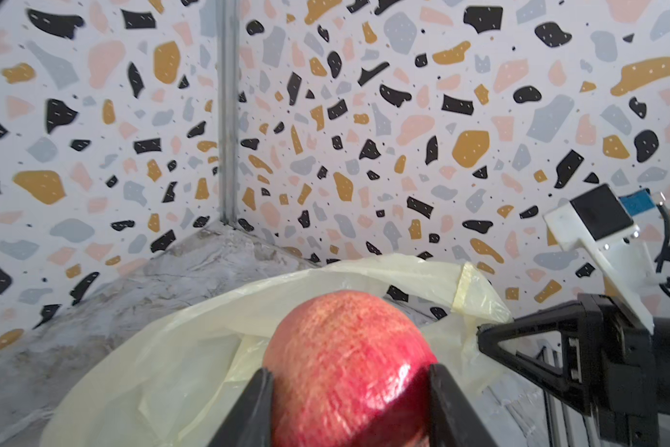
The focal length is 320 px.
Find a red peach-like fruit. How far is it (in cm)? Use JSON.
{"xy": [348, 350], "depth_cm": 8.6}
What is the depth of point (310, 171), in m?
0.692
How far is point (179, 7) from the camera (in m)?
0.540
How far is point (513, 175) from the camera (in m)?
0.545
